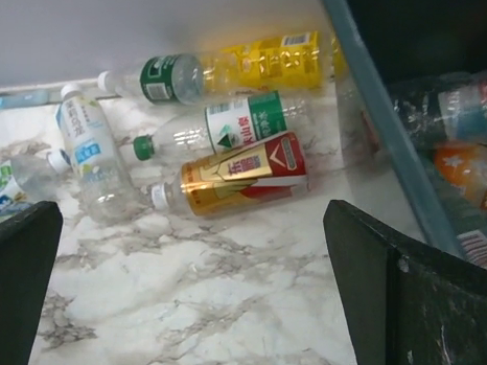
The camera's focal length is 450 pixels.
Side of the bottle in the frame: left.
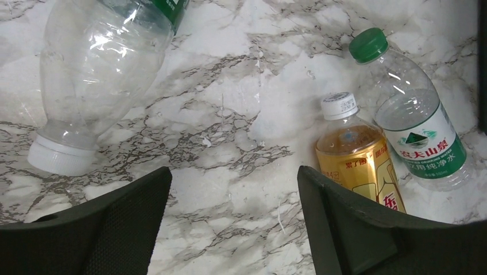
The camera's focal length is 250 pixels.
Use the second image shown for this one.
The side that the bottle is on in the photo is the right.
